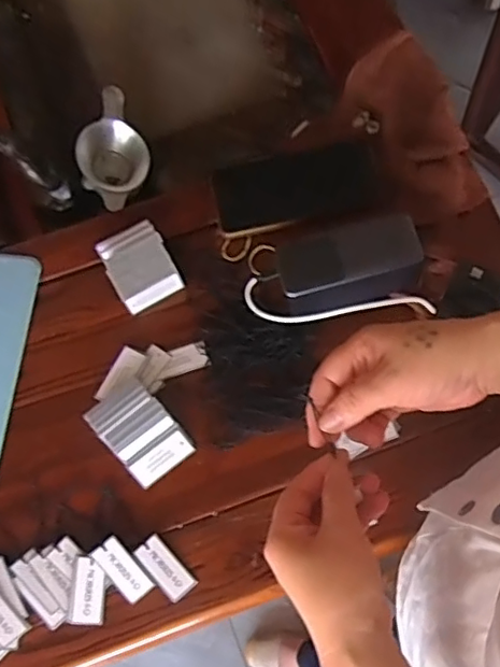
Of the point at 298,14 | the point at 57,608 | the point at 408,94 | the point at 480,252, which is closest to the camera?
the point at 57,608

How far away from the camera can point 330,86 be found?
761 millimetres

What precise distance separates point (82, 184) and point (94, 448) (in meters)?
0.296

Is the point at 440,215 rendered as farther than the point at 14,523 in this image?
Yes

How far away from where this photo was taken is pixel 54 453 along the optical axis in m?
0.594

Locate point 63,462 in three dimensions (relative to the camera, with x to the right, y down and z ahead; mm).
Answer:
(-173, 123, 591)

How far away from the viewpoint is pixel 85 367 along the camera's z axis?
0.624 m

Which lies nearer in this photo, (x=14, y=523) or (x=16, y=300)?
(x=14, y=523)

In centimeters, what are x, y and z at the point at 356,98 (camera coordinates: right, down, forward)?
(11.7, -24.3, 70.6)

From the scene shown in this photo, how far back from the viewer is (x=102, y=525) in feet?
1.830

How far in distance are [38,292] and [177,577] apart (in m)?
0.319

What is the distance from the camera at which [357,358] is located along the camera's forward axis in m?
0.386

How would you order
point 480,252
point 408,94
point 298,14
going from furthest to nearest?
point 298,14 → point 408,94 → point 480,252

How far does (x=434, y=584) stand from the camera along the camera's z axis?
0.366 meters

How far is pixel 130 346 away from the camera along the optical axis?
2.042ft

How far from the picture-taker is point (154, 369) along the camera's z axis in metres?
0.614

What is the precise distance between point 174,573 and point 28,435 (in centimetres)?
19.5

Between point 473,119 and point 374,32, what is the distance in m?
0.785

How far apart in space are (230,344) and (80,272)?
17.5cm

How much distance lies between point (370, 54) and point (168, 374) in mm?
403

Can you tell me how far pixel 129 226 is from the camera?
2.205 ft

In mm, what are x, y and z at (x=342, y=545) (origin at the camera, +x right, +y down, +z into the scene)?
(52, 120, 332)
